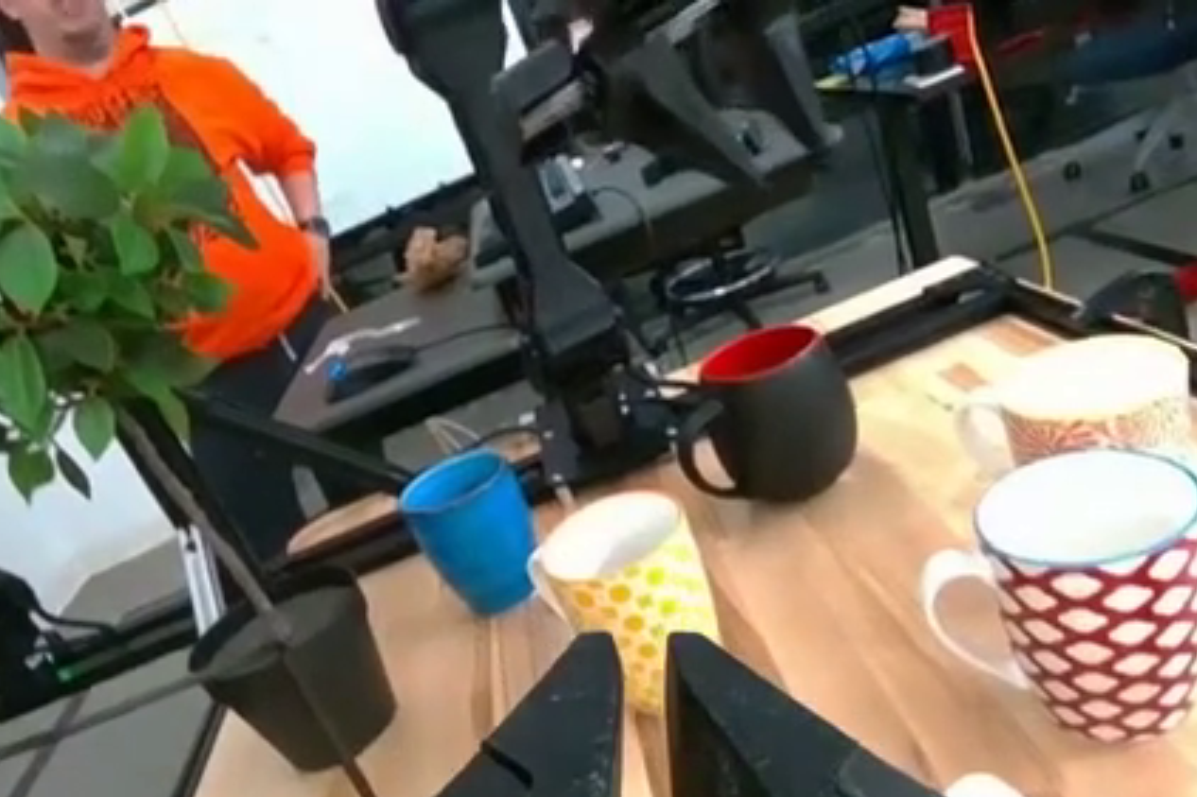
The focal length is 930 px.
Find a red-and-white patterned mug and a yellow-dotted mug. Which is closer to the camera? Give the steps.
Red-and-white patterned mug: at (1090, 523), depth ≈ 36.7 cm
Yellow-dotted mug: at (585, 577), depth ≈ 52.1 cm
Compare the depths: 36.7 < 52.1
Closer to the camera: red-and-white patterned mug
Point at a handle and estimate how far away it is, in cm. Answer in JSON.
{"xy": [951, 565], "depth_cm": 39.5}
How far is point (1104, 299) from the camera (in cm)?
68.4
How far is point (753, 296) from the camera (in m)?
3.521
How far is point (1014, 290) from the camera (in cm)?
79.4
